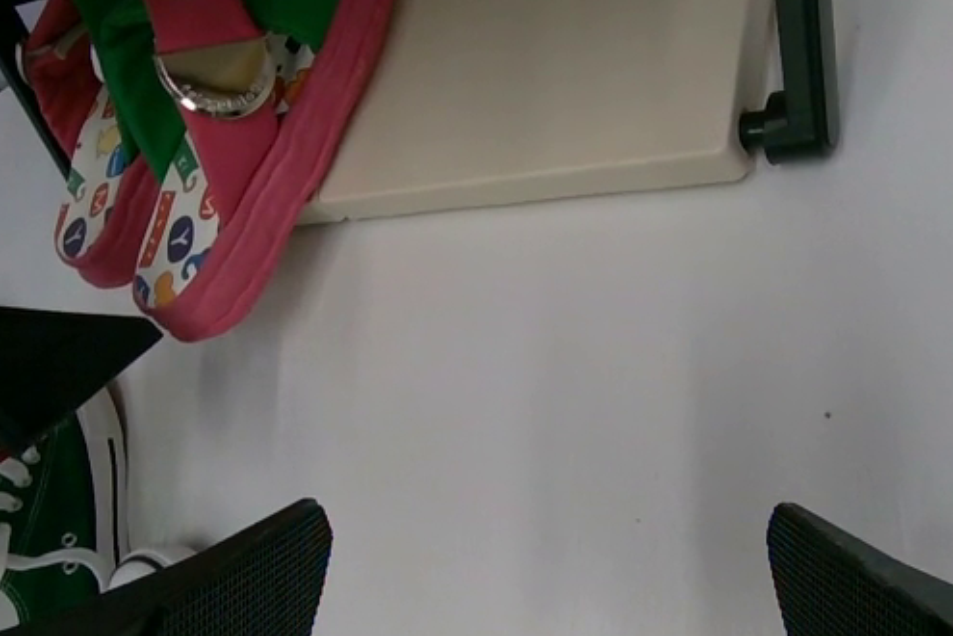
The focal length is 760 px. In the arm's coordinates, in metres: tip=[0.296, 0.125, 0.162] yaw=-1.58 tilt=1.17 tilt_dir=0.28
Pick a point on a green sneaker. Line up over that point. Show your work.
Green sneaker: at (47, 530)
Where the gripper would land: (774, 551)
Error right in the picture: about -0.422 m
Error up in the picture: about 0.016 m
Picture right, in the arm's axes = (cos(yaw), sin(yaw)) = (cos(-1.58), sin(-1.58)) = (-0.009, -1.000)
Picture up, in the arm's axes = (-sin(yaw), cos(yaw)) = (1.000, -0.009)
Move = error right * picture right + error up * picture up = -0.422 * (-0.009, -1.000) + 0.016 * (1.000, -0.009) = (0.020, 0.422) m
New position = tip + move = (0.296, 0.125) + (0.020, 0.422) = (0.316, 0.547) m
Length of the move = sqrt(0.020^2 + 0.422^2) = 0.422 m
Lined up before moving (within 0.02 m)? 0.422 >= 0.02, so no
